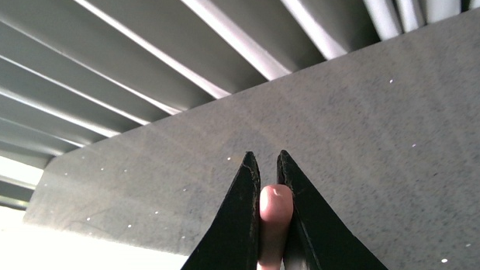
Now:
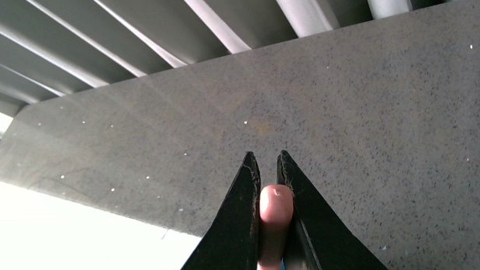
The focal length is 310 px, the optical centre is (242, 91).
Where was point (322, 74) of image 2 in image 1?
[285, 112]
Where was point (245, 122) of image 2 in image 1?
[228, 158]
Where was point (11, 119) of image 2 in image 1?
[42, 171]
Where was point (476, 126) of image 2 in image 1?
[394, 147]
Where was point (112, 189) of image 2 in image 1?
[129, 225]
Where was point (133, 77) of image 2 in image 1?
[140, 125]
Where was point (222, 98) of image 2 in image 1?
[210, 138]
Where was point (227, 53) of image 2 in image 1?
[213, 99]
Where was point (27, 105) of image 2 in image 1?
[54, 157]
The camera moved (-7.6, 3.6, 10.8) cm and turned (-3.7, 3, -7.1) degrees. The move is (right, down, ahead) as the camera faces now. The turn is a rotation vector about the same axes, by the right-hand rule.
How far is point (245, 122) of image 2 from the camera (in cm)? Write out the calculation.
Match in image 1: (228, 158)
Lens distortion: small
With the camera's turn undone = (228, 158) rotated by (3.7, -3, 7.1) degrees = (205, 134)
Disparity in x = 205 - 245 = -40 px
Pixels from centre = 205 - 242 = -37 px
Depth = (focal length * move right - pixels from centre * move ahead) / disparity = (310 * (-7.6) - (-37) * 10.8) / (-40) = (-2356 - (-399.6)) / (-40) = -1956.4 / (-40) = 48.9 cm
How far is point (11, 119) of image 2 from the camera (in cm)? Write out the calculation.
Match in image 1: (42, 171)
Lens distortion: small
With the camera's turn undone = (42, 171) rotated by (3.7, -3, 7.1) degrees = (13, 126)
Disparity in y = 126 - 119 = 7 px, too small to triangulate
Estimated depth ~ 92.3 cm
